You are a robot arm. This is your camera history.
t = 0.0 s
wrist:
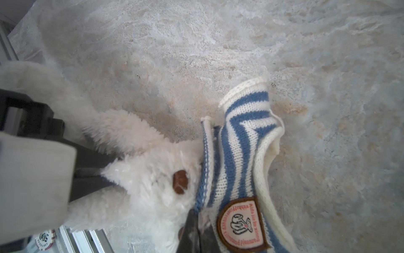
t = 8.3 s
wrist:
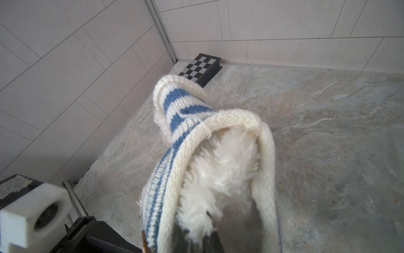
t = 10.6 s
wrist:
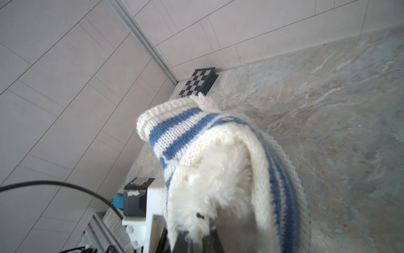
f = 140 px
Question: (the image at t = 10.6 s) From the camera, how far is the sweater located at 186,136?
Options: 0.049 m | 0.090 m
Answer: 0.090 m

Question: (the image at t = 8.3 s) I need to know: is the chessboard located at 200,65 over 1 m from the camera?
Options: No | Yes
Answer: No

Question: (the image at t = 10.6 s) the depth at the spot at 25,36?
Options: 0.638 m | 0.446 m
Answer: 0.446 m

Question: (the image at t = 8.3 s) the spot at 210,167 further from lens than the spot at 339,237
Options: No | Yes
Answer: No

